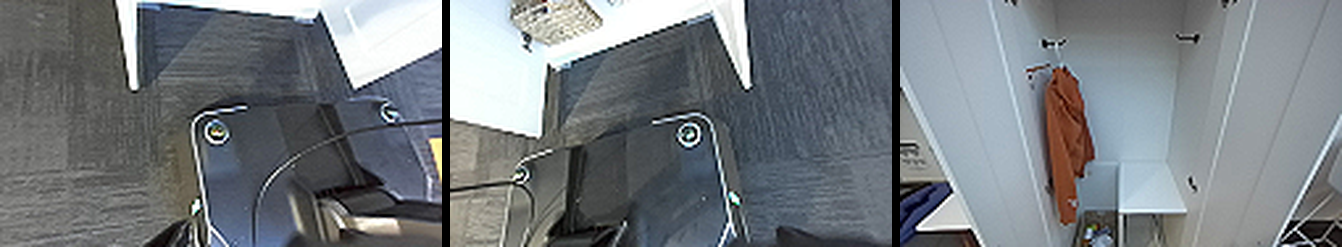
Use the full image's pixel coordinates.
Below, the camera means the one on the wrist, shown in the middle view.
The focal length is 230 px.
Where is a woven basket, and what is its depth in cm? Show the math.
Location: (556, 16)
Opposite edges: (514, 25), (601, 25)
Apparent size = 601 - 514 = 87 px
Actual size ≈ 35.6 cm
Distance from the camera = focal length * actual size / apparent size = 230 * 35.6 / 87 = 94.1 cm
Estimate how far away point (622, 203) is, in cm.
57.5
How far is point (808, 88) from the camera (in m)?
0.721
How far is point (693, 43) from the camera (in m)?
0.907
